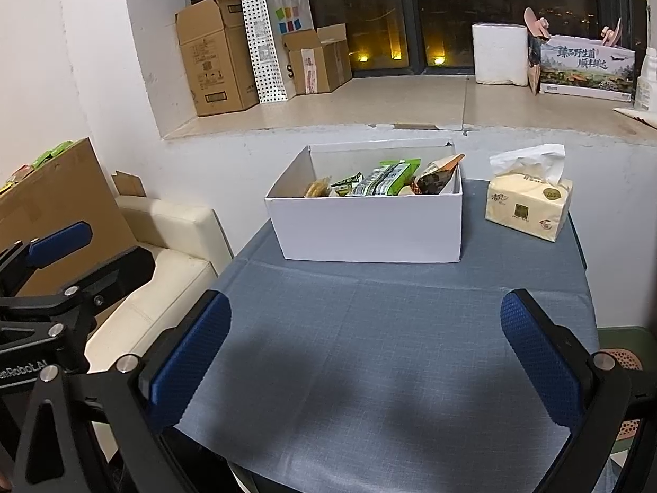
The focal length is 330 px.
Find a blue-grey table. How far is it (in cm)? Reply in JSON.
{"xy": [395, 362], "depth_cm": 34.5}
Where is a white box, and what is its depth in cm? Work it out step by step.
Pixel: (369, 225)
Opposite edges: (266, 197), (461, 197)
Apparent span = 461 - 266 = 195 px
Real span ≈ 27.8 cm
Distance from the camera = focal length · real span / apparent span = 330 · 27.8 / 195 = 47.0 cm
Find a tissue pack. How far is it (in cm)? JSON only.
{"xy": [527, 203], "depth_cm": 47.0}
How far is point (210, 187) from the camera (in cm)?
94.2
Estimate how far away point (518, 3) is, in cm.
86.1
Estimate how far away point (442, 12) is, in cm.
97.2
